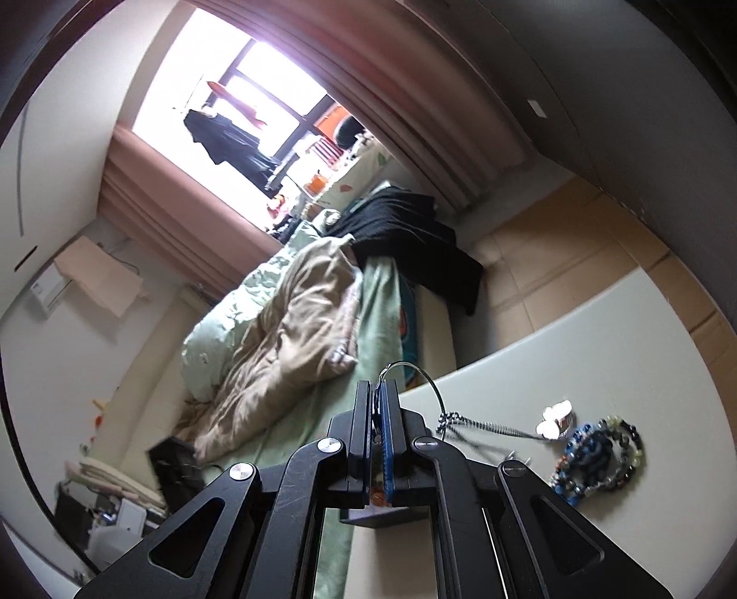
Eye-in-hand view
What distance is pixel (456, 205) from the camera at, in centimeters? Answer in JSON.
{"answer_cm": 149.1}
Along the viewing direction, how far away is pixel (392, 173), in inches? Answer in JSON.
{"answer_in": 59.0}
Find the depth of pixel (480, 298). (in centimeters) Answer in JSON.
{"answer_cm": 106.5}
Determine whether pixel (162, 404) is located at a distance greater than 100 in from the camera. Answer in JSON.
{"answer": false}
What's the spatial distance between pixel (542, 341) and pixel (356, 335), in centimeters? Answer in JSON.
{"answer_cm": 41.9}
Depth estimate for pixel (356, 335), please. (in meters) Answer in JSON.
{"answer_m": 0.634}
